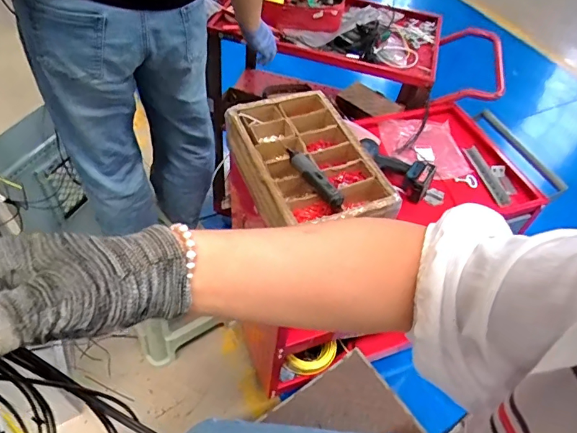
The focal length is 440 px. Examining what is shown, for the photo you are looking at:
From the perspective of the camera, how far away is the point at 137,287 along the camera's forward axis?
230 millimetres

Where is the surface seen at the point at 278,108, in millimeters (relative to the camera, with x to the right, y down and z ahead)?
(-24, -255, 1042)

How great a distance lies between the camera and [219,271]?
0.268m

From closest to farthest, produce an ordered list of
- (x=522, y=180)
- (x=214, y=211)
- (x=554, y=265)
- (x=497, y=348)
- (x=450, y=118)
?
(x=554, y=265) < (x=497, y=348) < (x=522, y=180) < (x=450, y=118) < (x=214, y=211)

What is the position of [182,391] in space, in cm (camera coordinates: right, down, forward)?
(-37.8, 62.5, 157.2)

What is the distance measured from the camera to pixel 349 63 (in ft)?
4.124

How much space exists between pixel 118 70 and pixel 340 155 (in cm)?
49.2

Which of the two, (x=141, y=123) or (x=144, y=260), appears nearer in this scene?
(x=144, y=260)

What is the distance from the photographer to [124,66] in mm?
817

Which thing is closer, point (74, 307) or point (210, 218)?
point (74, 307)

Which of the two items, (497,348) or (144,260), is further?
(497,348)

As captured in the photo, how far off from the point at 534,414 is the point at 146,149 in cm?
130.0

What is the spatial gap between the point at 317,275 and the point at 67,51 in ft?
2.297

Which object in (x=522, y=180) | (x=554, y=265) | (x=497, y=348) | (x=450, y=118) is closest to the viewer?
(x=554, y=265)

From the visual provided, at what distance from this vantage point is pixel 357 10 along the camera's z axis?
1387 millimetres

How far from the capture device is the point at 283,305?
0.962ft

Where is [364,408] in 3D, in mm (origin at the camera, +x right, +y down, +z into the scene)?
(195, 493, 1128)

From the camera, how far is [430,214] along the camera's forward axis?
1093 mm

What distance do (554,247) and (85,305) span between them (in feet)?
0.831

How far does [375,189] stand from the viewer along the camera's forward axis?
94.1 cm

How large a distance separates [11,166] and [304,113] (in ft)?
2.887

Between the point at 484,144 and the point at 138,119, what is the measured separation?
1006 millimetres

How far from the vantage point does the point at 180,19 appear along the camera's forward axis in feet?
2.656
